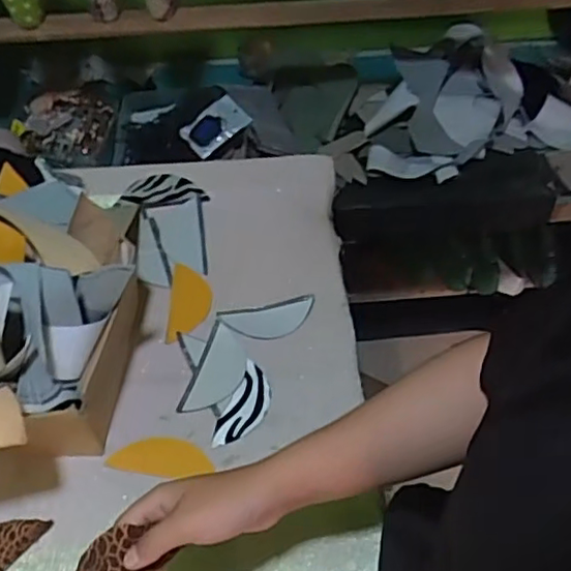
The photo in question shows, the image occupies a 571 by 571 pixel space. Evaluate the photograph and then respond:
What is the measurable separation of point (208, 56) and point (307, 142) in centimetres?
29.3

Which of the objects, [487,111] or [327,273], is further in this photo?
[487,111]

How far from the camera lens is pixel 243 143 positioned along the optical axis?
39.46 inches

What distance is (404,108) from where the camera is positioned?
1033 mm

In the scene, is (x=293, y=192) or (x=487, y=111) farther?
(x=487, y=111)

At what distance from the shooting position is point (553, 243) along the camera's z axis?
1340 mm

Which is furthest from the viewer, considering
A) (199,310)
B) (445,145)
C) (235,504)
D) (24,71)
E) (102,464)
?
(24,71)

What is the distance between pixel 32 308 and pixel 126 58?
2.662 ft

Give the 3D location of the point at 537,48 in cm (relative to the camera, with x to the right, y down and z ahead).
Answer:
(44.6, -42.0, 119.9)

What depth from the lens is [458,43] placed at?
1077mm

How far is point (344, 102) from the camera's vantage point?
110.3cm

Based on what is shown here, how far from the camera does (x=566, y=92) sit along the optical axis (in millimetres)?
1126

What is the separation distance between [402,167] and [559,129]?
0.884ft

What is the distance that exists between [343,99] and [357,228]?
0.717ft

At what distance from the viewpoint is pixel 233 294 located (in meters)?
0.736

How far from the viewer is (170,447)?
0.621m

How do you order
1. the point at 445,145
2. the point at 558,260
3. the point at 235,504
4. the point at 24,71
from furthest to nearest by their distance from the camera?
the point at 558,260, the point at 24,71, the point at 445,145, the point at 235,504

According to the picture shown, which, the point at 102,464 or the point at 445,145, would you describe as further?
the point at 445,145

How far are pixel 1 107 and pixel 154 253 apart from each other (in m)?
0.632

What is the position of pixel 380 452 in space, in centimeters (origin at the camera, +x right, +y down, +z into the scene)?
(6.5, 11.4, 44.6)

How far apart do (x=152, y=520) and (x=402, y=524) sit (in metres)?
0.192

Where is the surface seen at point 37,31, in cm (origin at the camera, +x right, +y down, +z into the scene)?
(-31.6, -32.3, 84.5)

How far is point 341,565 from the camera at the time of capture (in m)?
0.553
